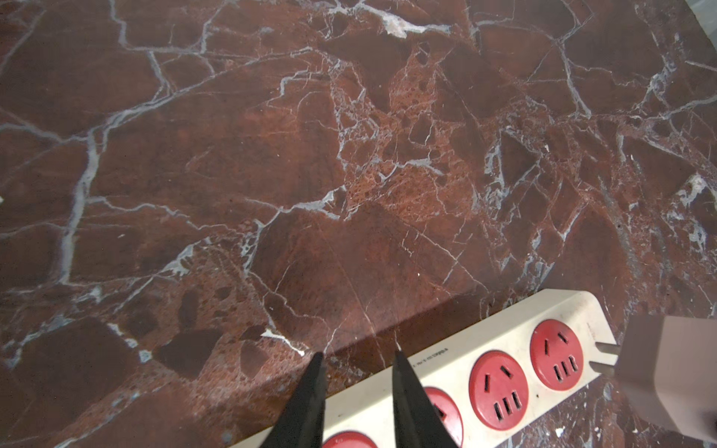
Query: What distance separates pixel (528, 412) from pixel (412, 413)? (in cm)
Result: around 12.1 cm
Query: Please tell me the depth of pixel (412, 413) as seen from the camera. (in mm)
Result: around 66 mm
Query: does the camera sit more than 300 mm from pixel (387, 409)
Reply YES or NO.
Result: NO
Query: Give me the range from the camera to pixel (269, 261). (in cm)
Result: around 15.4 cm
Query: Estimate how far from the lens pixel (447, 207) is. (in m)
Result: around 0.189 m
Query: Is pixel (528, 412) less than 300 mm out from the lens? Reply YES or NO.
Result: YES
